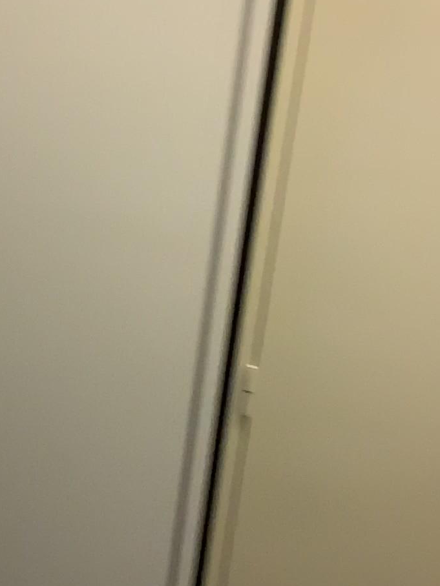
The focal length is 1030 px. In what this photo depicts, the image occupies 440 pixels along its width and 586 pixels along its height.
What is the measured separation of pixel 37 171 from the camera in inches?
63.8

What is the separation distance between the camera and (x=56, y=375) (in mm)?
1716

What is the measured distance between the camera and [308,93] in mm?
1584

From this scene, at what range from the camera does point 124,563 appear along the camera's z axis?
181 centimetres

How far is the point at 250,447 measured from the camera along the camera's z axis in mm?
1761

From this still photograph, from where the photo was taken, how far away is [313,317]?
5.56 feet

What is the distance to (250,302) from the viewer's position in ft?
5.55

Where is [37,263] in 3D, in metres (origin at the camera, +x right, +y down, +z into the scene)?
(-0.30, -0.05, 1.66)

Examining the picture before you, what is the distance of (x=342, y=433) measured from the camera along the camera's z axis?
1.75 meters

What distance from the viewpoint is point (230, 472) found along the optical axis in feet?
5.80

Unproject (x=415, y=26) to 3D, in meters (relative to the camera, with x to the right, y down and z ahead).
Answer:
(0.29, -0.40, 1.55)
